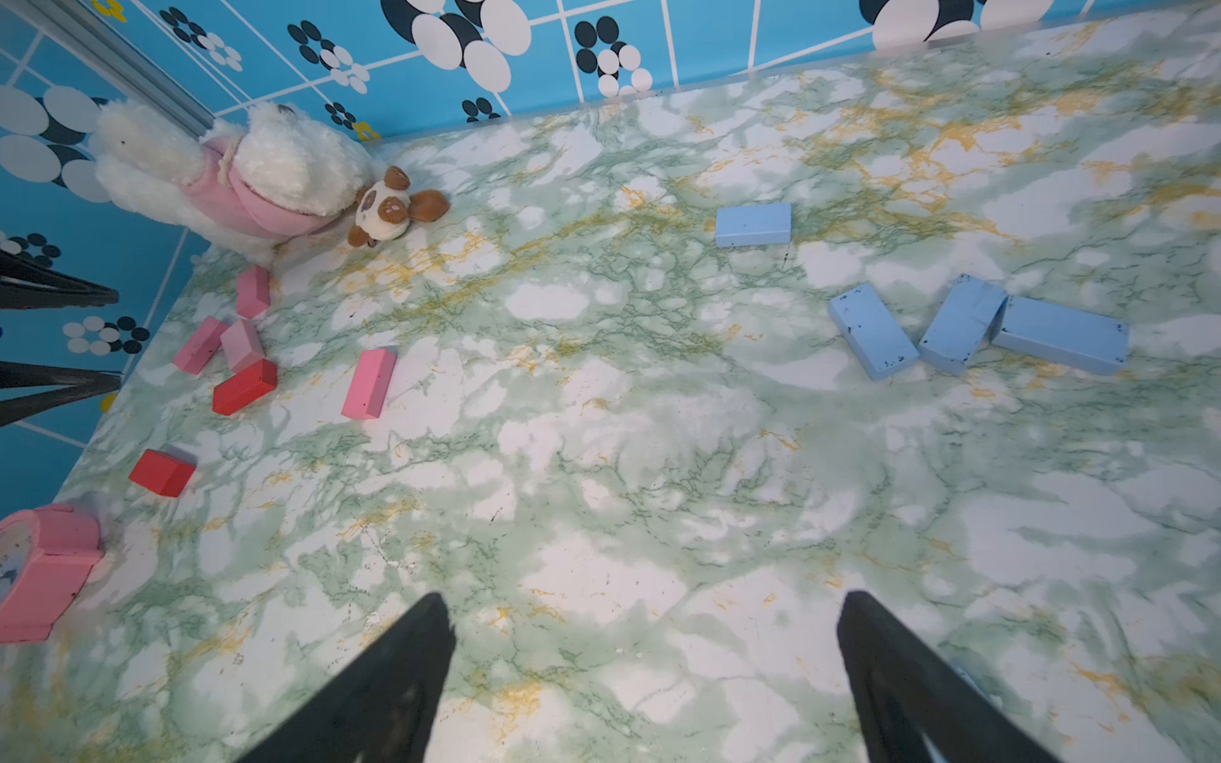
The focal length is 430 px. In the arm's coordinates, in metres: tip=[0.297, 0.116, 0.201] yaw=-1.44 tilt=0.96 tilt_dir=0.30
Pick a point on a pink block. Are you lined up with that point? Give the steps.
Pink block: at (371, 379)
Spot straight below the gripper: (708, 614)
Error right in the picture: about -0.291 m
Error up in the picture: about 0.172 m
Picture right, in the arm's axes = (cos(yaw), sin(yaw)) = (cos(-1.44), sin(-1.44)) = (0.130, -0.991)
Picture up, in the arm's axes = (-sin(yaw), cos(yaw)) = (0.991, 0.130)
Move = error right * picture right + error up * picture up = -0.291 * (0.130, -0.991) + 0.172 * (0.991, 0.130) = (0.133, 0.311) m
Goal = tip + move = (0.297, 0.116) + (0.133, 0.311) = (0.430, 0.427) m
Distance to move = sqrt(0.133^2 + 0.311^2) = 0.338 m
Lined up (within 0.02 m)? 0.338 >= 0.02, so no
